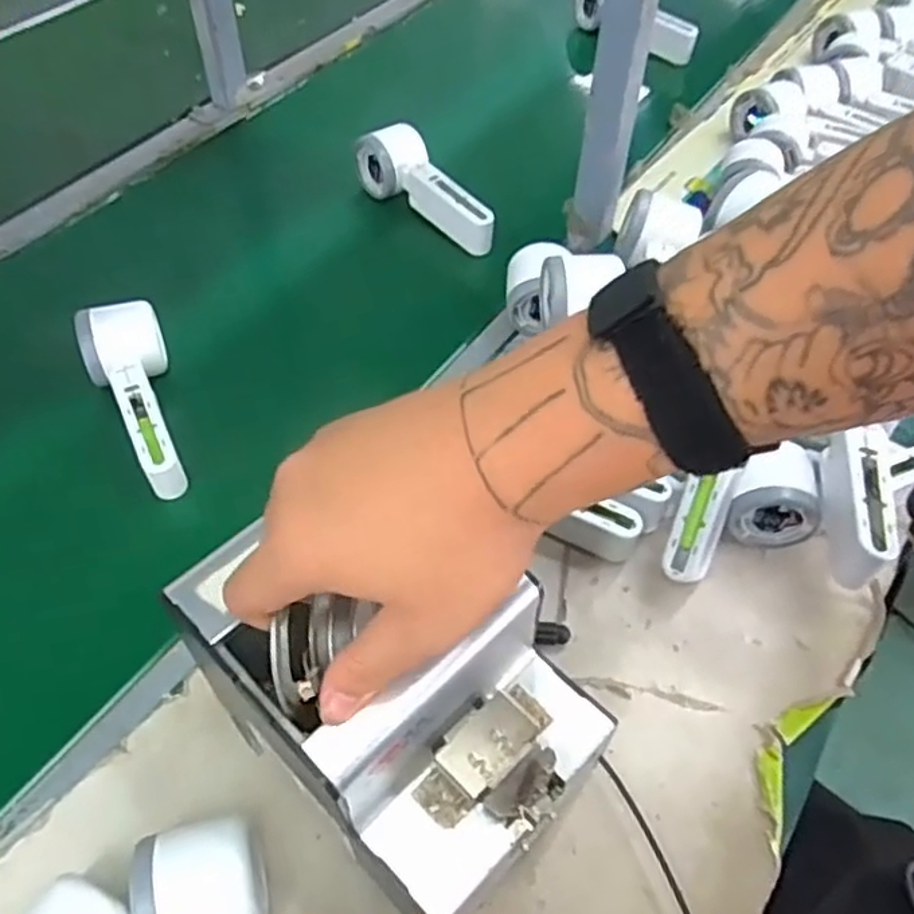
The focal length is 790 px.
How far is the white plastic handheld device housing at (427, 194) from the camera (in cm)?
74.6
